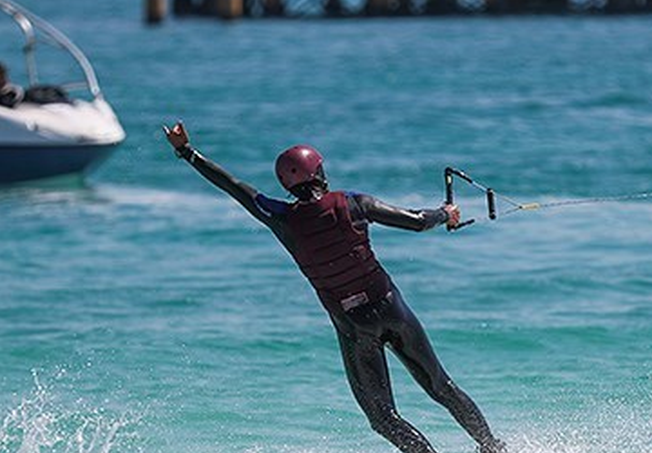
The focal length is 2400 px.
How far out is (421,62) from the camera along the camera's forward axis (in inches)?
2085

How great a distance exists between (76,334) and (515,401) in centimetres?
418

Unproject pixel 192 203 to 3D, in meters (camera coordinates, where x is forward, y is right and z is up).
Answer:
(26.30, -1.45, 0.25)

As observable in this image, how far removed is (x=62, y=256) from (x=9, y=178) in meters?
5.62

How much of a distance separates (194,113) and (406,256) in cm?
2091

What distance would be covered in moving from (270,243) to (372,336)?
1177cm

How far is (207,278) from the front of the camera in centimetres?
2015

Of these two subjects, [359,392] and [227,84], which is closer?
[359,392]

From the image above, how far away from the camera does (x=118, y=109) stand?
4358 cm

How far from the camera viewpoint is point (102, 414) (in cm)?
1406

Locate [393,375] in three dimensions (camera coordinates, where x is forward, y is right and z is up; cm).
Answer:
(1572, 44, -98)

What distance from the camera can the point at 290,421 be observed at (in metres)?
13.6

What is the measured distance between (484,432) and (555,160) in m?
20.3

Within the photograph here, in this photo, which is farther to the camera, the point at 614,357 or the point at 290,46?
the point at 290,46

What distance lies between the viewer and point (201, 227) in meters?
23.9

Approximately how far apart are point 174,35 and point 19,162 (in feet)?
131

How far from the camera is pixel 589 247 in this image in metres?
20.8

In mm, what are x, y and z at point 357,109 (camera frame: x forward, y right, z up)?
(40498, 534, 1968)

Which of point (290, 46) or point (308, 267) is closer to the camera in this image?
point (308, 267)

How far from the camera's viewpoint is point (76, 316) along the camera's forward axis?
18187 millimetres

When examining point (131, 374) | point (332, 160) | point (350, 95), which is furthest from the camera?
point (350, 95)

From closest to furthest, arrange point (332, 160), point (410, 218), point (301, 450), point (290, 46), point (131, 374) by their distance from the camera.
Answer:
1. point (410, 218)
2. point (301, 450)
3. point (131, 374)
4. point (332, 160)
5. point (290, 46)

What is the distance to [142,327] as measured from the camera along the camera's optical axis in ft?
57.5
